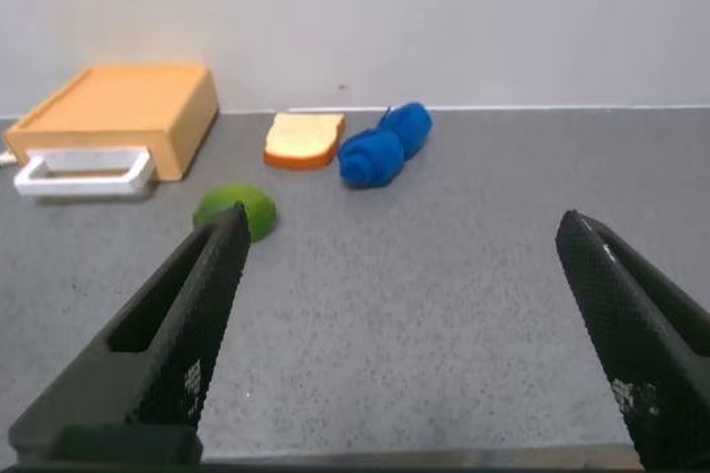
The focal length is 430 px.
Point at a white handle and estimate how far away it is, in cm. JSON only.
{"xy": [120, 158], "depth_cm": 53.2}
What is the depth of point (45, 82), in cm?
67.2
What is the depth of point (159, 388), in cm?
7.3
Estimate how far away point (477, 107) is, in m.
0.726
